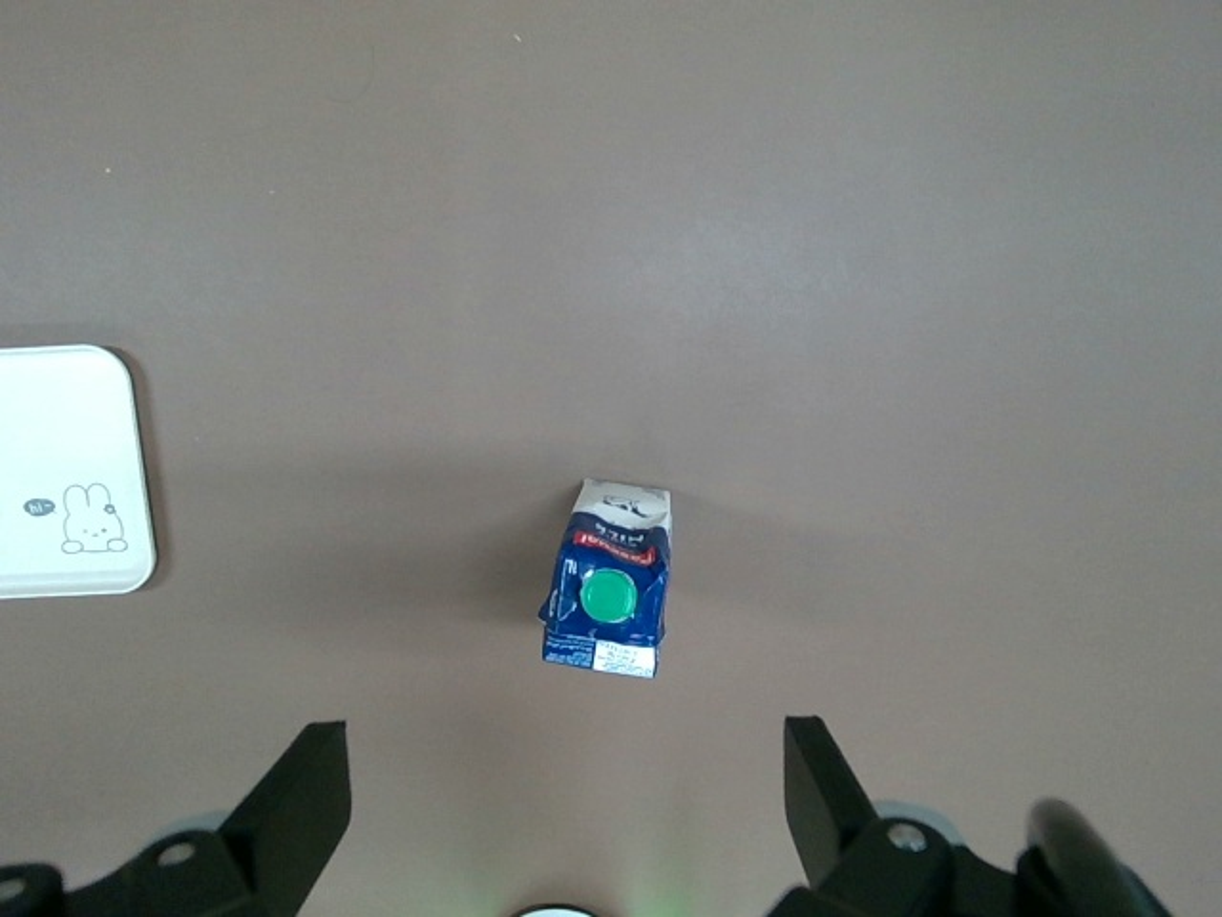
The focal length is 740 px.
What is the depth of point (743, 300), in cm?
61.9
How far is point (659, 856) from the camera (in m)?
0.70
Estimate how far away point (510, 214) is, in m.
0.61
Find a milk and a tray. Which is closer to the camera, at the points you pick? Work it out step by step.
Milk: at (611, 602), depth: about 44.5 cm
Tray: at (67, 469), depth: about 64.8 cm
Depths: 44.5 < 64.8
Closer to the camera: milk
